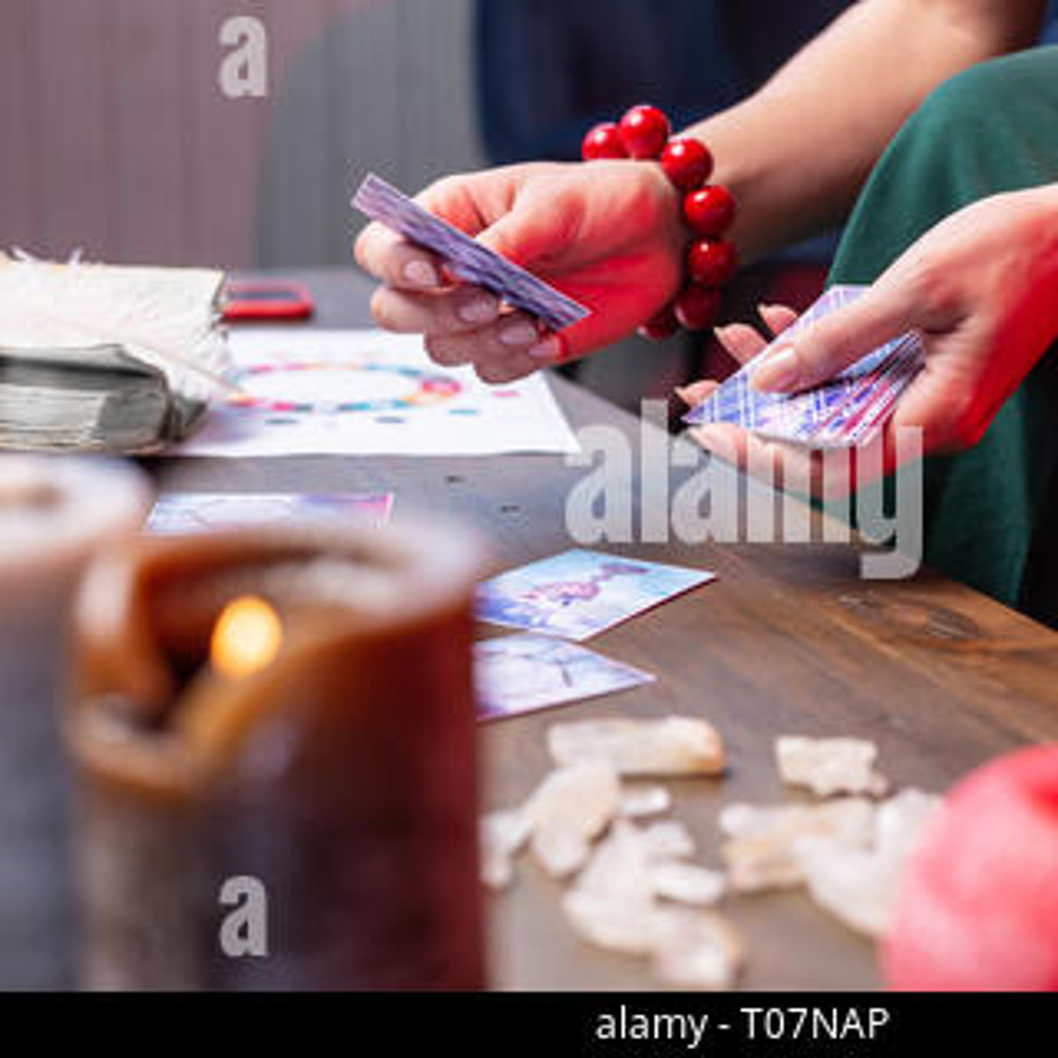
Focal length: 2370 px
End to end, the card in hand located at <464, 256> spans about 111 mm.
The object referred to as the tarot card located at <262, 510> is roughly 100 mm long.
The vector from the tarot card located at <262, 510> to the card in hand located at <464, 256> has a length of 144 mm.
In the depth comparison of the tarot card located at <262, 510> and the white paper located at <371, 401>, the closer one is the tarot card.
